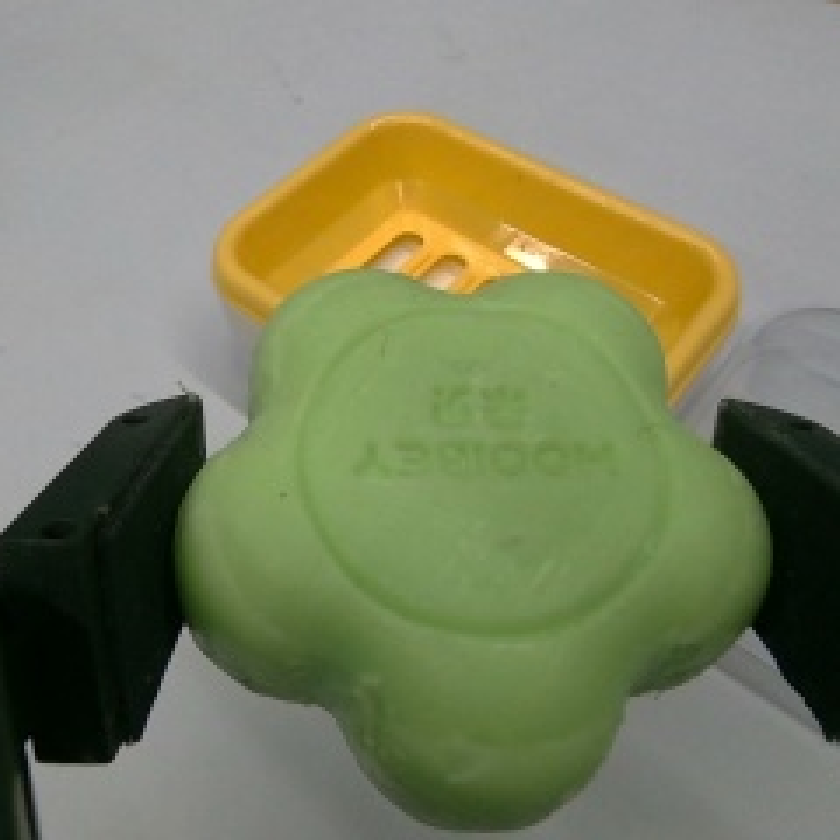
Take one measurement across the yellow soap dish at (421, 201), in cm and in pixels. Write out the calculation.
Physical span ≈ 13.6 cm
Edge pixels: (258, 203), (736, 292)
Span in the image = sqrt((736 - 258)^2 + (292 - 203)^2) = 486 px
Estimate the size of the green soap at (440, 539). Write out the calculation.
Physical span ≈ 5.4 cm
Edge pixels: (285, 695), (649, 331)
Span in the image = sqrt((649 - 285)^2 + (695 - 331)^2) = 515 px
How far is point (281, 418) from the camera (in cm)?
7.6
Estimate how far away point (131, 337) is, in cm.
24.6
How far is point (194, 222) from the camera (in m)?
0.275
